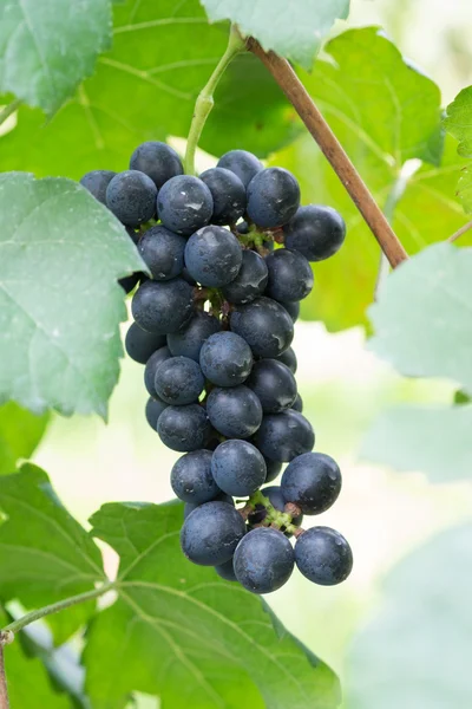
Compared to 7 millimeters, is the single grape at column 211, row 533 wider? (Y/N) Y
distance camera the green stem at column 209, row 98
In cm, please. 40.1 centimeters.
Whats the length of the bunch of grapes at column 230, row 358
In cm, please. Estimated 12.1 centimeters.
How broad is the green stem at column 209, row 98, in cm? Around 0.4 centimeters, I'd say.
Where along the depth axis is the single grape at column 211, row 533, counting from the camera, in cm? 37.0 centimeters, roughly.
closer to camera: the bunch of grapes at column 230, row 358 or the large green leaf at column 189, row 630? The nearer one is the bunch of grapes.
